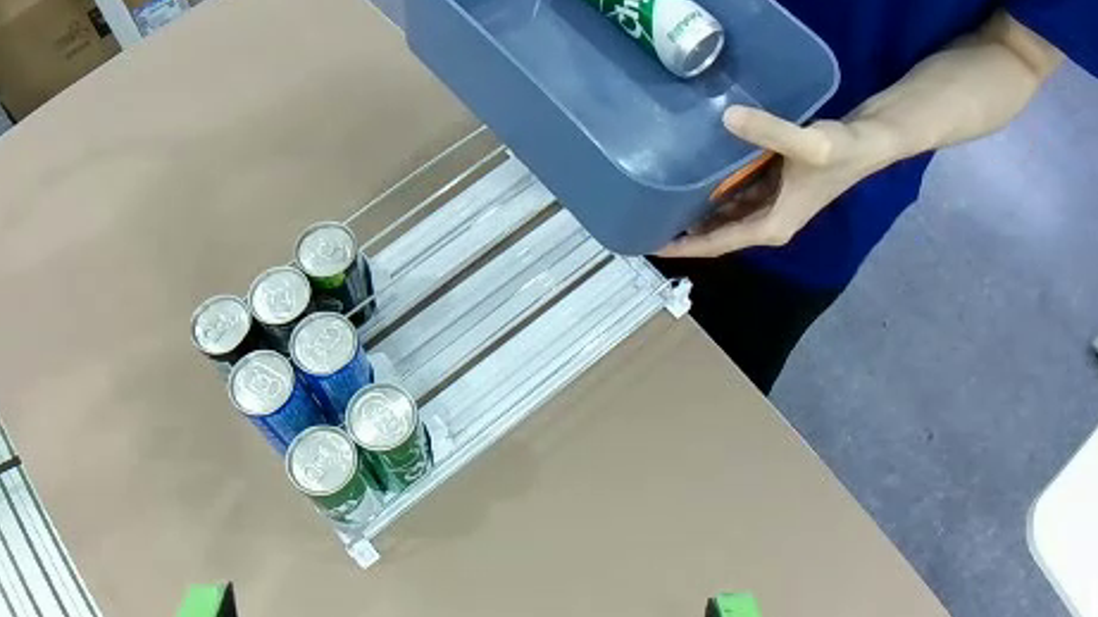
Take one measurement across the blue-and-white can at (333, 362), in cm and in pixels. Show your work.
True span ≈ 4.8 cm
Opposite edges: (304, 380), (359, 346)
Span in pixels = √((359 − 304)² + (380 − 346)²) = 65 px
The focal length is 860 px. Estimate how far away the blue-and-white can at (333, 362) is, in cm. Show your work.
Depth = focal length × true span ÷ span in pixels = 860 × 4.8 ÷ 65 = 63.5 cm
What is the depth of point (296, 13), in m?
0.96
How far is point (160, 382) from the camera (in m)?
0.79
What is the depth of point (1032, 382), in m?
1.65
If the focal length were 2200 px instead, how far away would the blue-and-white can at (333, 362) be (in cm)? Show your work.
Depth = focal length × true span ÷ span in pixels = 2200 × 4.8 ÷ 65 = 162.5 cm
